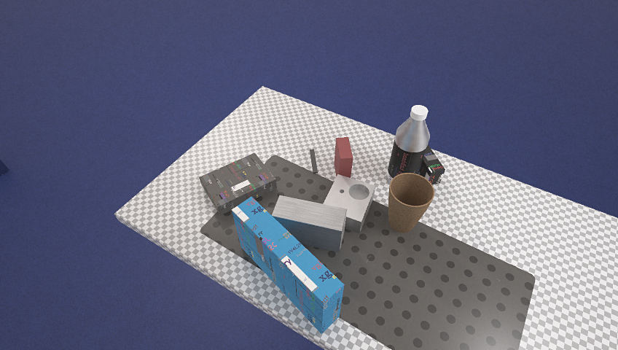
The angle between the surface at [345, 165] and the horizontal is 90 deg.
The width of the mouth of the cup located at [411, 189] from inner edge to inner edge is 75 millimeters.
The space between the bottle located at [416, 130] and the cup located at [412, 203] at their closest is 47 millimeters.
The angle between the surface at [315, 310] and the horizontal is 90 deg.
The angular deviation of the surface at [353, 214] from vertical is 89 deg.
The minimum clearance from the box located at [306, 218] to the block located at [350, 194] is 6 millimeters.
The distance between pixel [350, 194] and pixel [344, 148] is 96 millimeters.
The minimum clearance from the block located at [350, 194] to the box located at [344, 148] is 5 millimeters.
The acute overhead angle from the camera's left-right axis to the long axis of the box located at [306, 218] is 14 deg.
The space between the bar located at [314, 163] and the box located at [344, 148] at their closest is 40 millimeters.
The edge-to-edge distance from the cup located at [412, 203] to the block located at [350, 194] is 37 millimeters.
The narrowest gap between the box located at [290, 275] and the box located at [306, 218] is 17 millimeters.
